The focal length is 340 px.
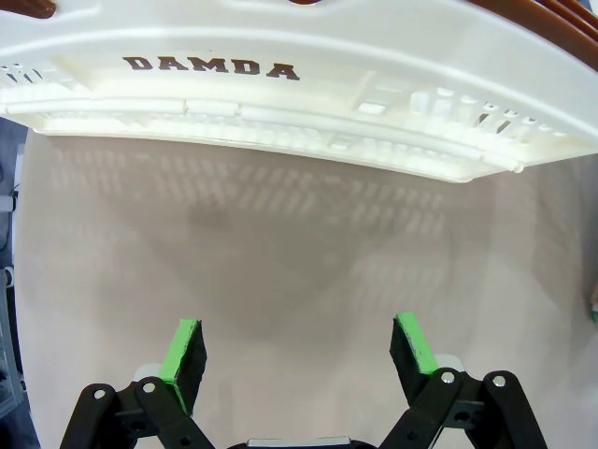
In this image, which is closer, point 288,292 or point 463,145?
point 463,145

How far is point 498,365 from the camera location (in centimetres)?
26.5

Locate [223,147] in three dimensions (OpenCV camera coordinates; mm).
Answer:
(-56, -63, 247)

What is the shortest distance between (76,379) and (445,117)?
13.67 inches

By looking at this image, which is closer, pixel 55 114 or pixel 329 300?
pixel 55 114

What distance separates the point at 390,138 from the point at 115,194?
0.687 ft

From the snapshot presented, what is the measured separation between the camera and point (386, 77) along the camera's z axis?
0.109 metres

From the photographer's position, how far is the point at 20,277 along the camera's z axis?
0.786ft

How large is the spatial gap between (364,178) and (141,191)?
0.570ft

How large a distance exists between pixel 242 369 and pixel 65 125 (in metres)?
0.240

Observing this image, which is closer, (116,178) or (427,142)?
(427,142)

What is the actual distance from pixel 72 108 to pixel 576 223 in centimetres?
43.9

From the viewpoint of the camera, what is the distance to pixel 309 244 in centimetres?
25.3

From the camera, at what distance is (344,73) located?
11.8 centimetres

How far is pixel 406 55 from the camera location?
0.267 feet

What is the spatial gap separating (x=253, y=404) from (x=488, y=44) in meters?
0.280

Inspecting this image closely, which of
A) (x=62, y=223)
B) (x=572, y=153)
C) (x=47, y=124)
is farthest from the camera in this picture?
(x=62, y=223)

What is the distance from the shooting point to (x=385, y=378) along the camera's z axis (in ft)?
0.849

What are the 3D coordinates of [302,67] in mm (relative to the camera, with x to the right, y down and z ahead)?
(2, -62, 119)

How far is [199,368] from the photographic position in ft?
0.406

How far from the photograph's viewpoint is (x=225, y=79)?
13.6cm

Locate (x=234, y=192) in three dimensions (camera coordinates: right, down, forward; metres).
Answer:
(-0.047, -0.029, 0.249)

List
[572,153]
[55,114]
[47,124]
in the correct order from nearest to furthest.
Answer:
[572,153]
[55,114]
[47,124]
